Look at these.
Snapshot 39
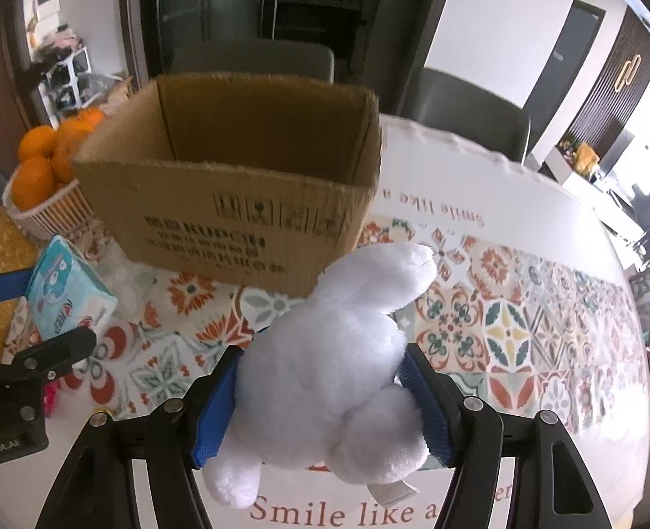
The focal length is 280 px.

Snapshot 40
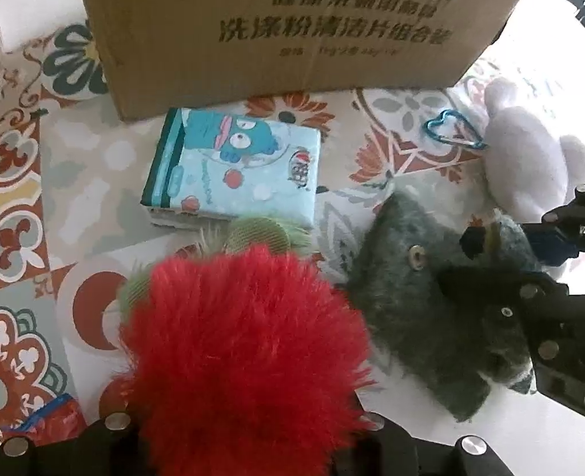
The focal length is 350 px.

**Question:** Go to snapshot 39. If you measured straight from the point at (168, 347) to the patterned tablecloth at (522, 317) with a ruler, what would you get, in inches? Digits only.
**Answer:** 16.4

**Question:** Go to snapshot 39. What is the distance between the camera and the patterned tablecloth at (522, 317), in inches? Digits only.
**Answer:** 11.8

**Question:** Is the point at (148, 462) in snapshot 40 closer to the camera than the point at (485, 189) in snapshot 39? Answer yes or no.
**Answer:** yes

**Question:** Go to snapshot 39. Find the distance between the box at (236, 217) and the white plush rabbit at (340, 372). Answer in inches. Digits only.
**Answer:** 4.9

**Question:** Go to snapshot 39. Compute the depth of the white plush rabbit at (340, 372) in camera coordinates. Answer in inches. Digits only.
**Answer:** 3.5

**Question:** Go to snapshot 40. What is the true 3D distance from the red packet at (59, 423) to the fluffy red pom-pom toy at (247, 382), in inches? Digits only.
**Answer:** 3.7

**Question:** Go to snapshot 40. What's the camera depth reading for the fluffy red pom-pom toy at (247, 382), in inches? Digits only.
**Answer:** 2.6

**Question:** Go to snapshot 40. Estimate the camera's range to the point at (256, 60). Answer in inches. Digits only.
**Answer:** 6.1

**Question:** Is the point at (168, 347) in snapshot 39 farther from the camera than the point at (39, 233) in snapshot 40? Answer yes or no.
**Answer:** yes

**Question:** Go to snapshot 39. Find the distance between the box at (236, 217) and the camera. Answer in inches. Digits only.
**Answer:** 6.9

